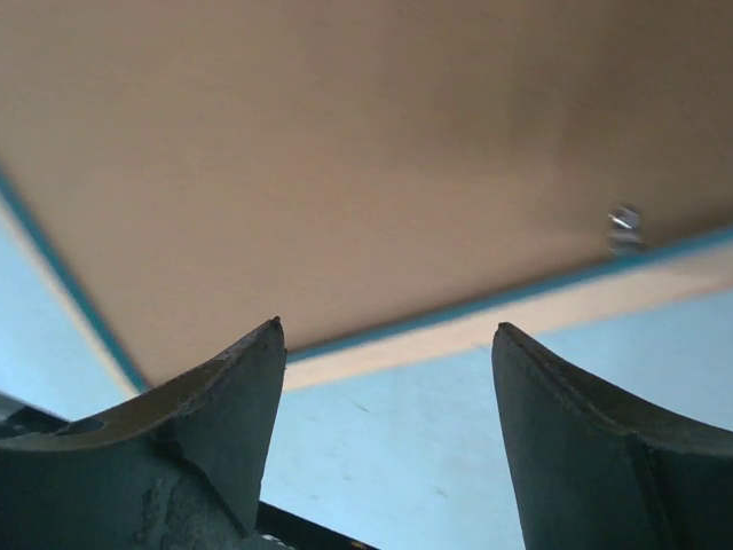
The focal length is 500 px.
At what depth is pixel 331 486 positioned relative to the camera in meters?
0.30

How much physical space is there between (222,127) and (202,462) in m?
0.17

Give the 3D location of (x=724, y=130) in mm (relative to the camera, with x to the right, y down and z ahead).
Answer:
(107, -43, 141)

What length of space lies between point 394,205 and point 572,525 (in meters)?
0.14

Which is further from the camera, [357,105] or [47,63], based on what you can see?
[47,63]

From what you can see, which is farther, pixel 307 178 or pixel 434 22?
pixel 307 178

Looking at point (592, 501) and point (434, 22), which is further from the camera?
point (434, 22)

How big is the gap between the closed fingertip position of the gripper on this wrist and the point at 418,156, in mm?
73

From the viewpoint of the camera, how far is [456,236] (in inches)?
7.63

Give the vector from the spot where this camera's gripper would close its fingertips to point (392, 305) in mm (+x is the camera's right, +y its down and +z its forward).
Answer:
(5, -3, 72)

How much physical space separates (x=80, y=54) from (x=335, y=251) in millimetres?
152

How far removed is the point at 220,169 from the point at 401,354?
0.12 meters

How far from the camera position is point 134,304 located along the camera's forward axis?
30.3 cm

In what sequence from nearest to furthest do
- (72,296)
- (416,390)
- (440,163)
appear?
1. (440,163)
2. (416,390)
3. (72,296)

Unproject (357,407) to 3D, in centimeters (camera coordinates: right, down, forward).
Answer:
(-0.4, 7.0, 26.0)

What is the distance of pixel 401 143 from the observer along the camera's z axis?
0.19m

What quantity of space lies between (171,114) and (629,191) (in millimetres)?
195

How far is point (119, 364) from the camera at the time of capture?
34.1 centimetres

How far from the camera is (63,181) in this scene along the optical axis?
282 millimetres

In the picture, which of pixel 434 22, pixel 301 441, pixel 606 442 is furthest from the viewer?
pixel 301 441

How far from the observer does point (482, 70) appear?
6.42 inches

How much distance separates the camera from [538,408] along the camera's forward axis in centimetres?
10.1

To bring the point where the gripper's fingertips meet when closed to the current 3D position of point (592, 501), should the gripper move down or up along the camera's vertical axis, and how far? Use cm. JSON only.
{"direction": "down", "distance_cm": 1.8}

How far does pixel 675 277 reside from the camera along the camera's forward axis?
0.17m

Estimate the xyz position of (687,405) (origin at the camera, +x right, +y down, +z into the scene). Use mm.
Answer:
(124, 50, 182)

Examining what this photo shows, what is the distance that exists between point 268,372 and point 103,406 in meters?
0.31

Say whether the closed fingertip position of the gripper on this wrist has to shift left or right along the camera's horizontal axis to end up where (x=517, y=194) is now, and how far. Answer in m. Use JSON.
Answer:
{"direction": "right", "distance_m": 0.048}
